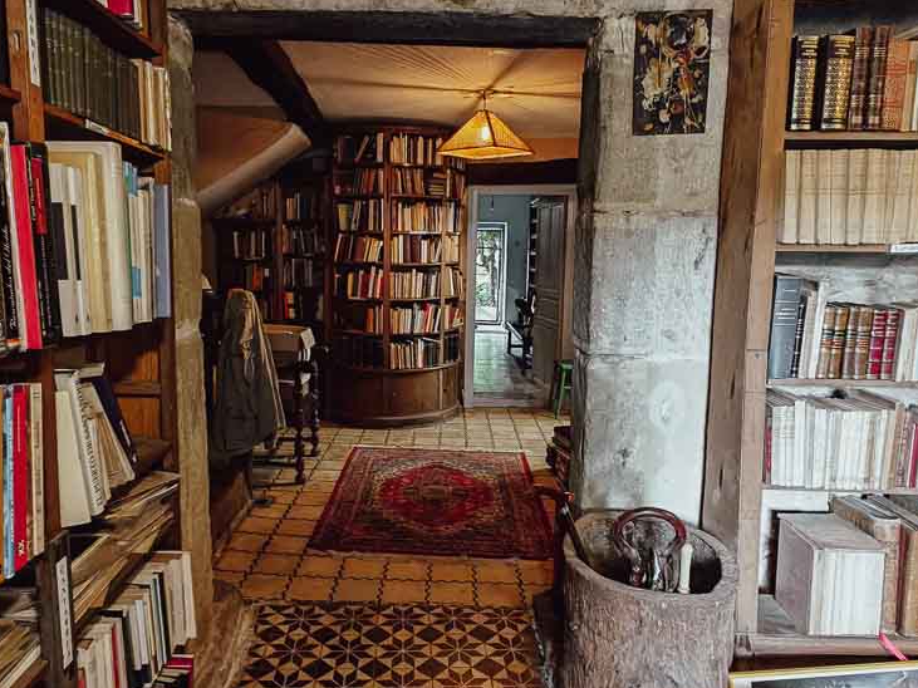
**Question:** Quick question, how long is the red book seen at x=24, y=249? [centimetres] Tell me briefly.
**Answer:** Roughly 25.5 cm.

